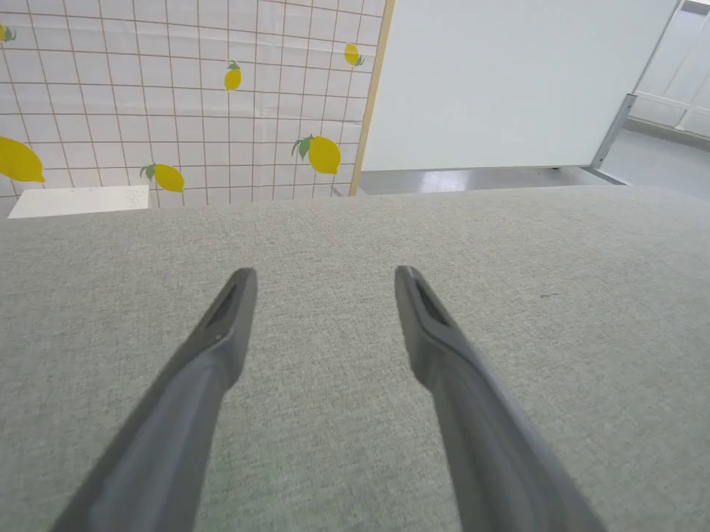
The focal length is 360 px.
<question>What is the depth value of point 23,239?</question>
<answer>about 20.7 centimeters</answer>
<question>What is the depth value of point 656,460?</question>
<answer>about 16.5 centimeters</answer>
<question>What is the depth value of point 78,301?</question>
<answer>about 17.2 centimeters</answer>
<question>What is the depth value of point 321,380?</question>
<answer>about 16.3 centimeters</answer>
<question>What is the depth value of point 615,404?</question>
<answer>about 18.6 centimeters</answer>
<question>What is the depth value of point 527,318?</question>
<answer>about 22.5 centimeters</answer>
